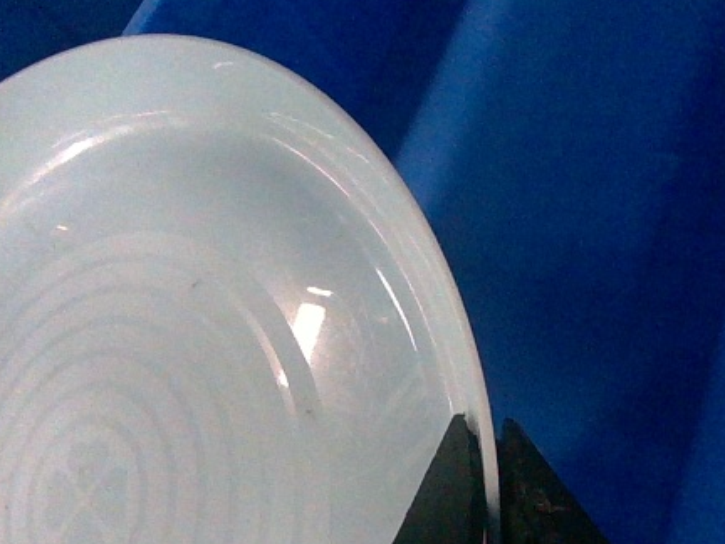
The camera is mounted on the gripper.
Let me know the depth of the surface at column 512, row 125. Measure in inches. 17.0
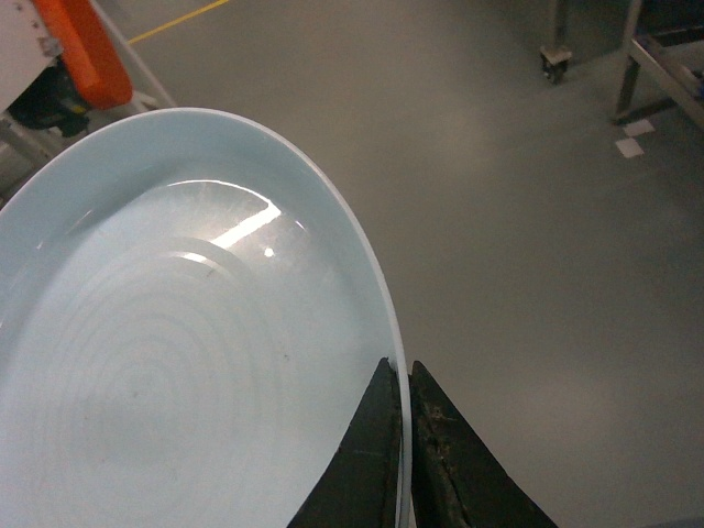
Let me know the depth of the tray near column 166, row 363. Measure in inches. 5.3
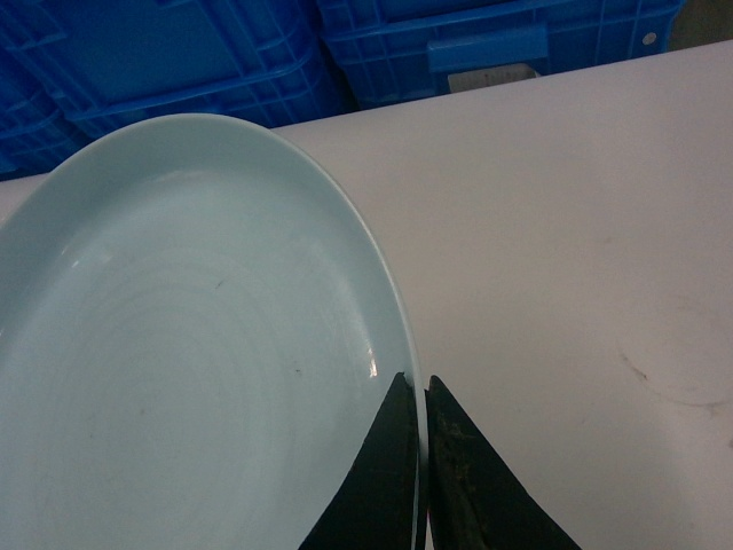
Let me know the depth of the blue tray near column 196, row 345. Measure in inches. 5.1
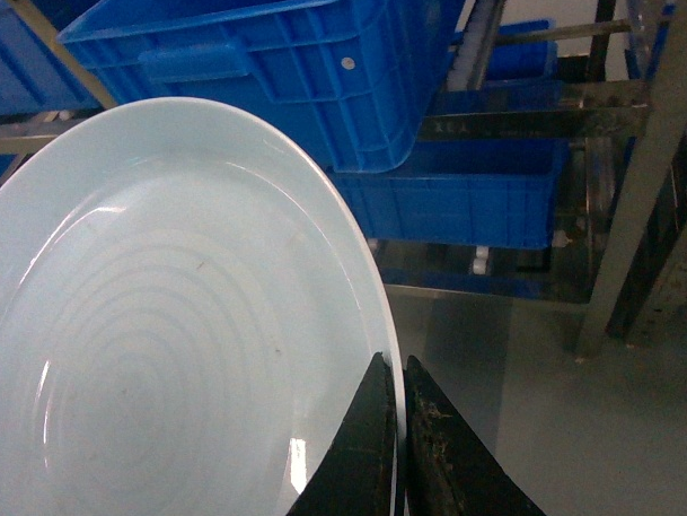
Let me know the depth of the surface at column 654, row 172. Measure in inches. 18.7
